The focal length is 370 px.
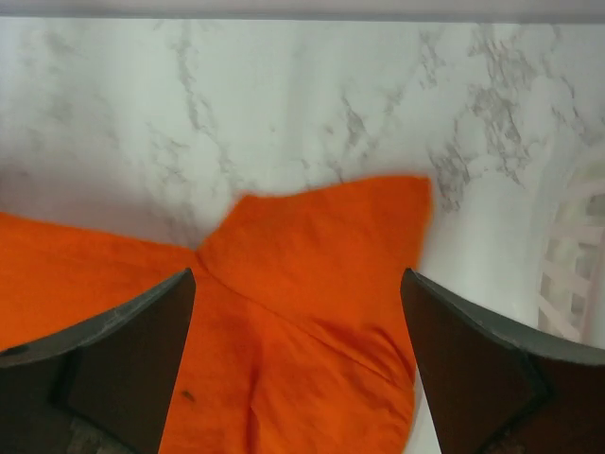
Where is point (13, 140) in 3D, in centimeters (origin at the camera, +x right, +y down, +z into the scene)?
(-32.3, -9.9, 41.1)

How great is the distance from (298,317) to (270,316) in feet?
0.093

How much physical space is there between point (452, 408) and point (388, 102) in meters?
0.234

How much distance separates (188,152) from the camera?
33.9cm

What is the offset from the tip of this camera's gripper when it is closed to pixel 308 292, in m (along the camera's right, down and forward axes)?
(0.008, 0.029, 0.136)

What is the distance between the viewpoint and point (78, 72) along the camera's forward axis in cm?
37.8

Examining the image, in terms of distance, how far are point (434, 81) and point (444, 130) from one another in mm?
37

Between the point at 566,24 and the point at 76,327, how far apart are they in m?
0.321

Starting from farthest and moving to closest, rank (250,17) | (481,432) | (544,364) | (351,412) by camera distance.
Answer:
(250,17) > (351,412) > (481,432) > (544,364)

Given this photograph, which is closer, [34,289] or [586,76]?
[586,76]

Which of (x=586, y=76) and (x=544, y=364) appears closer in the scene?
(x=544, y=364)

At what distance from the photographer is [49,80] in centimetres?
39.1

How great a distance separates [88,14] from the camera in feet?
1.219

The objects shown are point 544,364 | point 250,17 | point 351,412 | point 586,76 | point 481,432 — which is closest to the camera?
point 544,364

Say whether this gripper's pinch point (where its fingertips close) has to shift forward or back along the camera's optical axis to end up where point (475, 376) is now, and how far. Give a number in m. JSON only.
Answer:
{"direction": "back", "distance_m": 0.063}

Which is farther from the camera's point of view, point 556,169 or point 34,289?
point 34,289

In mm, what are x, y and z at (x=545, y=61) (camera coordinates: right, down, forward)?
(166, -113, 248)

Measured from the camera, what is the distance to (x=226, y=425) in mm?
316

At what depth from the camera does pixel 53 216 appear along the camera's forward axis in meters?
0.396

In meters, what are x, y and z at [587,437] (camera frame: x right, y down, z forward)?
(0.045, 0.033, 0.057)

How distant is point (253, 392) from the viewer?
31.8cm

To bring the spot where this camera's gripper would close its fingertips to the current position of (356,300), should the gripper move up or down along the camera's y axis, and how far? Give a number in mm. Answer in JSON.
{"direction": "down", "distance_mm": 34}

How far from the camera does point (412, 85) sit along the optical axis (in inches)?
10.85

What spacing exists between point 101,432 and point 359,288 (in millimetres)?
215

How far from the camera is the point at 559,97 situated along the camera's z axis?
0.246m

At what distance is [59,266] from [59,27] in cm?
26.1

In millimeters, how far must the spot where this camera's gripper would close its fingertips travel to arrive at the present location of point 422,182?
161
